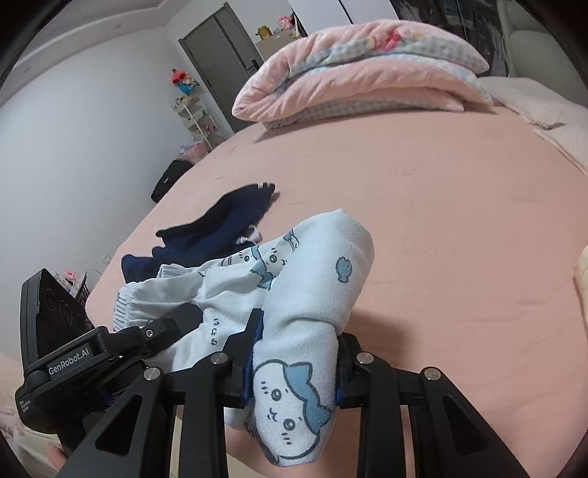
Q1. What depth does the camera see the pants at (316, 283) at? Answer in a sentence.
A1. The depth is 9.0cm.

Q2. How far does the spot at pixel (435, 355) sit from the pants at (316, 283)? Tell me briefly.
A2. 14.3cm or so.

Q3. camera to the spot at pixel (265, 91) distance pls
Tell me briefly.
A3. 70.6cm.

